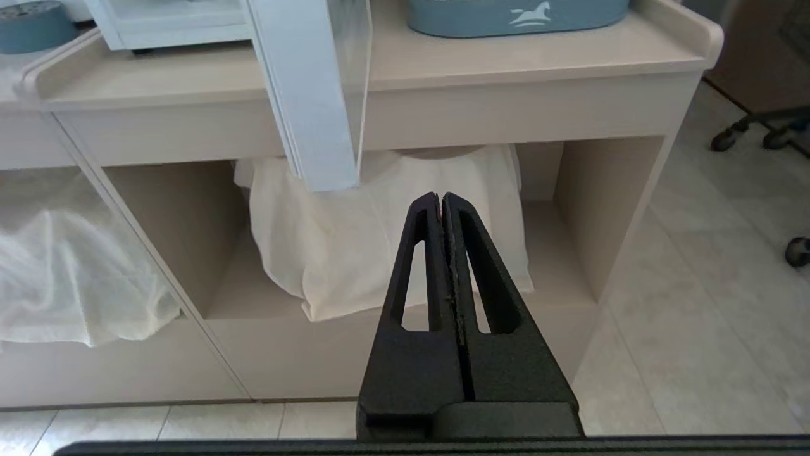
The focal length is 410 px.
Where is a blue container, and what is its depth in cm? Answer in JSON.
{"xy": [431, 19], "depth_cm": 59.2}
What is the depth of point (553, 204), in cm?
103.8
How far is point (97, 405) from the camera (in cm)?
114.5
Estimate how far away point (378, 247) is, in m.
0.799
